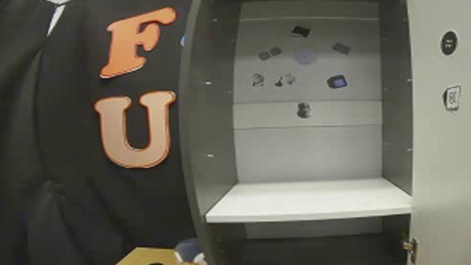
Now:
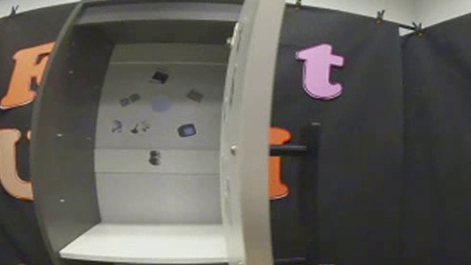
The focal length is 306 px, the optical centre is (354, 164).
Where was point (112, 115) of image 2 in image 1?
[251, 69]
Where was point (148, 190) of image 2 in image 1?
[296, 144]
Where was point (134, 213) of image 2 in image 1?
[281, 170]
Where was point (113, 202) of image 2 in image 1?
[256, 159]
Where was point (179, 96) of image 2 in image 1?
[324, 49]
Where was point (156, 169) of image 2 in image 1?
[305, 122]
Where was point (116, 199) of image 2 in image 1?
[259, 156]
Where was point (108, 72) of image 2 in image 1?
[240, 28]
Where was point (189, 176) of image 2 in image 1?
[342, 128]
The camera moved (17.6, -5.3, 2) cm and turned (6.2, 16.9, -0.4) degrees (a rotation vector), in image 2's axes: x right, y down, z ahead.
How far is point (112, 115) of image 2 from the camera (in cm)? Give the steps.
Same point in image 1: (251, 69)
Lens distortion: too large to triangulate
Estimated depth ≈ 60.4 cm
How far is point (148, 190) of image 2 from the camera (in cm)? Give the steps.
Same point in image 1: (296, 144)
Lens distortion: too large to triangulate
Estimated depth ≈ 66.9 cm
